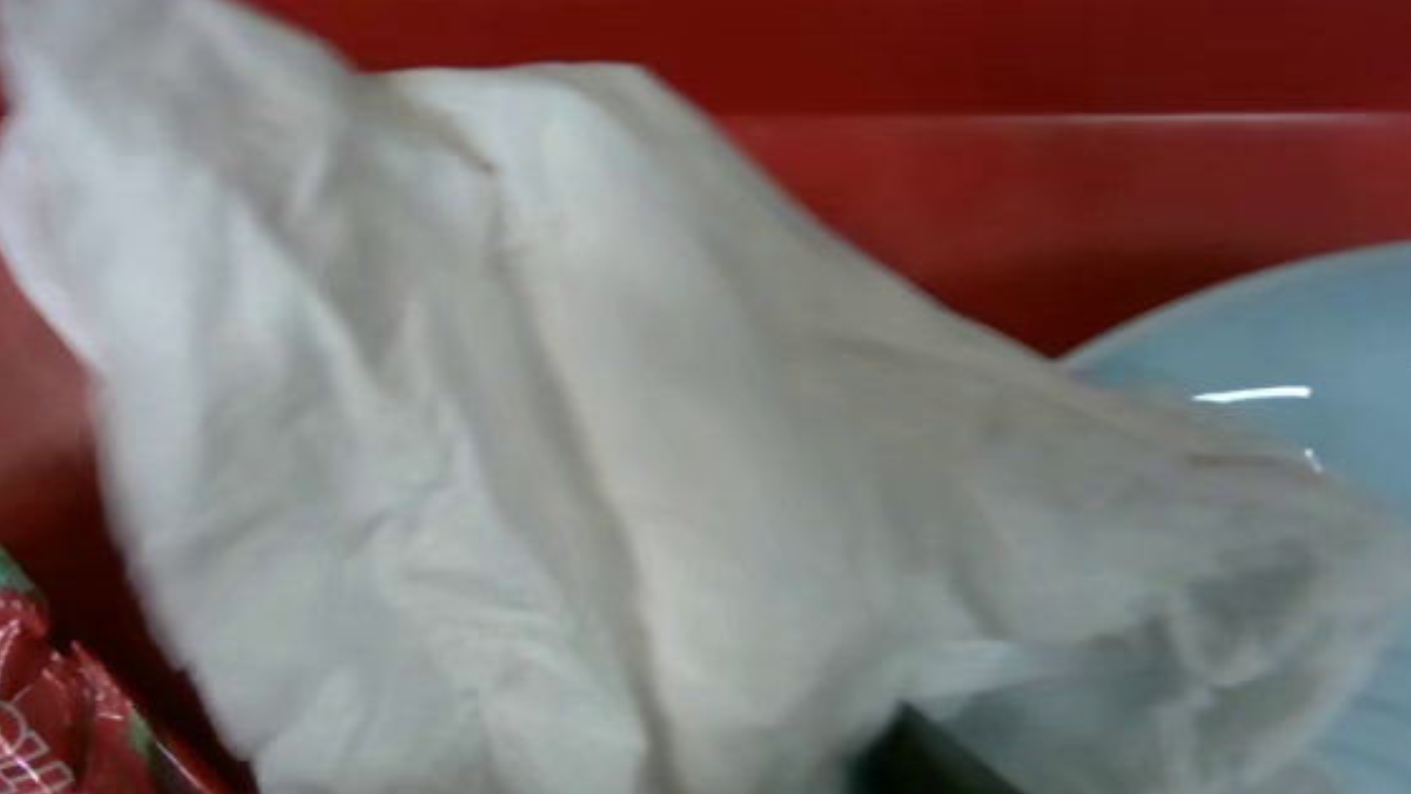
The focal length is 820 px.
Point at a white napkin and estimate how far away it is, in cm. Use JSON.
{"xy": [598, 500], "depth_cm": 7.6}
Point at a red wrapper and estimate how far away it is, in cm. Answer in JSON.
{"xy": [16, 790], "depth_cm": 8.7}
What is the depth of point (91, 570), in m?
0.099
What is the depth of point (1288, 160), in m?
0.103
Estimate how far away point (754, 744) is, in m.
0.075
